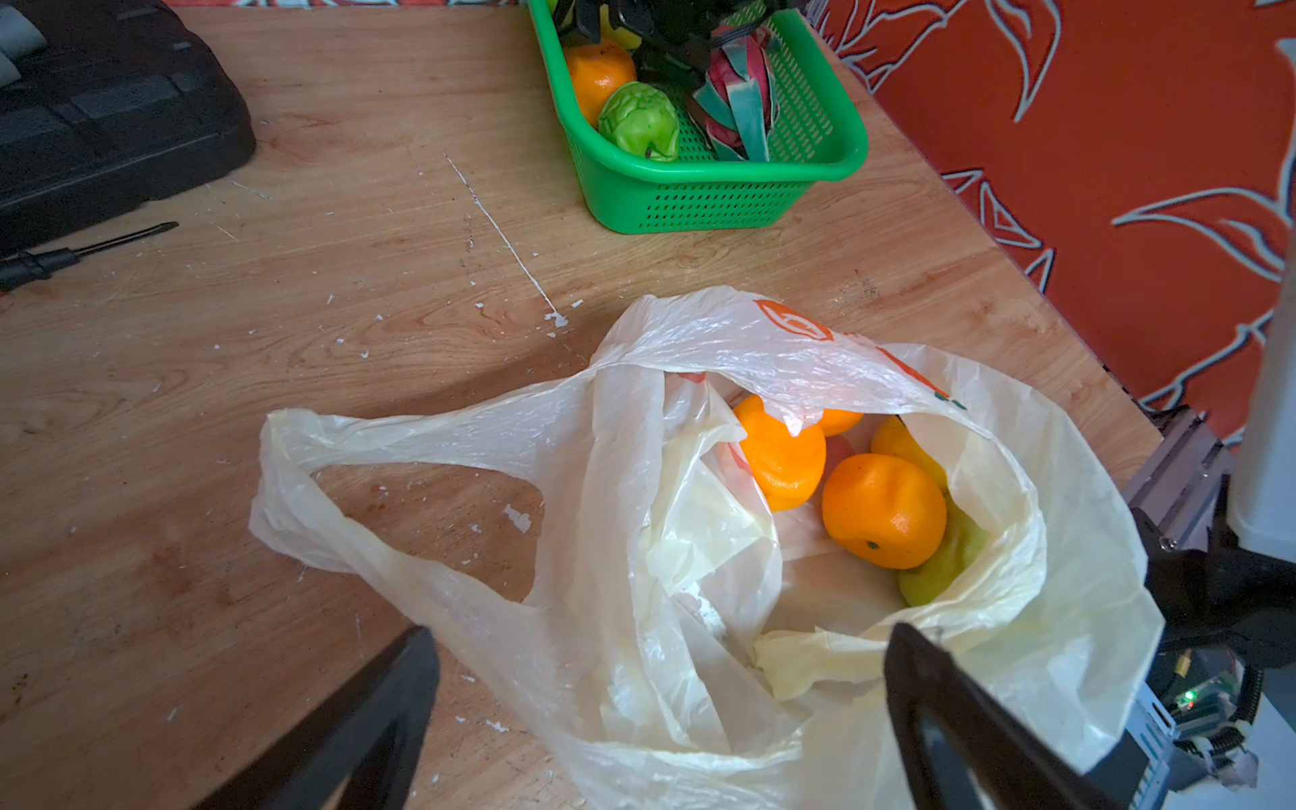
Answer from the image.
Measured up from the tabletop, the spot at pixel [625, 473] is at 0.09 m.
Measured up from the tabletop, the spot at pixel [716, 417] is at 0.08 m.
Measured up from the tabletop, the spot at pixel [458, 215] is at 0.00 m.
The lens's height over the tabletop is 0.30 m.
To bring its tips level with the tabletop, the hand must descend 0.19 m.
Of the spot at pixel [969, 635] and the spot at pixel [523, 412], the spot at pixel [523, 412] is lower.
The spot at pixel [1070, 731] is 0.12 m above the tabletop.
